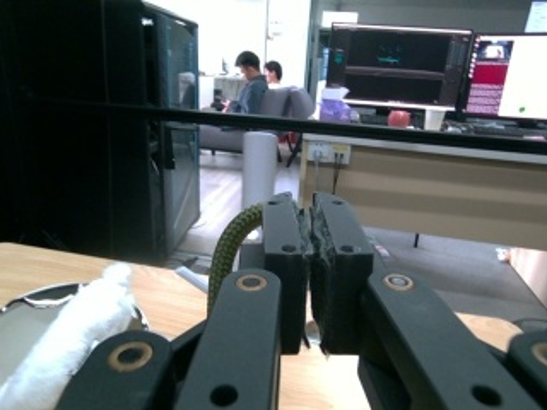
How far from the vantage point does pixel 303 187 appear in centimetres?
157.5

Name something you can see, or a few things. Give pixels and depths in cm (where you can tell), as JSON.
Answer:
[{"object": "greenish cord", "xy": [226, 245]}, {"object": "post", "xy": [258, 166], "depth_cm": 21.8}, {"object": "cloth", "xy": [72, 342], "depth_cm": 22.9}]

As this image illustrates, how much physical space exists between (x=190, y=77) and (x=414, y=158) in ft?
3.71

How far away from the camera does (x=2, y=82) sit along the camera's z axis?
123.4 centimetres

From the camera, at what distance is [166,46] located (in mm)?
1501

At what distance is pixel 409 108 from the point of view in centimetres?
165.7

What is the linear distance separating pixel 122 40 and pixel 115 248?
82.7 centimetres

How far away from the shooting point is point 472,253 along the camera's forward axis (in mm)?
2140

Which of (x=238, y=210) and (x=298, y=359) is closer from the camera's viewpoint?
(x=298, y=359)

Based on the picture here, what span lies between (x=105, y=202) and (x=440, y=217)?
52.78 inches

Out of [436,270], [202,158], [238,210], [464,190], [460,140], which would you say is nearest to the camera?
[460,140]

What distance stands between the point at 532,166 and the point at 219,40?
3.49 m

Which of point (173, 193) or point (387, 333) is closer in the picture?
point (387, 333)

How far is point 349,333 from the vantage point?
8.1cm

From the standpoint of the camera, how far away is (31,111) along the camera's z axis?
53.01 inches

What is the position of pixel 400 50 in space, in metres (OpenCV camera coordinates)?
(0.547, -0.665, 1.590)

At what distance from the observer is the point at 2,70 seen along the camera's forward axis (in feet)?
4.00

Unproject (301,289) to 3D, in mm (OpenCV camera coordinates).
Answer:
(6, 19, 82)
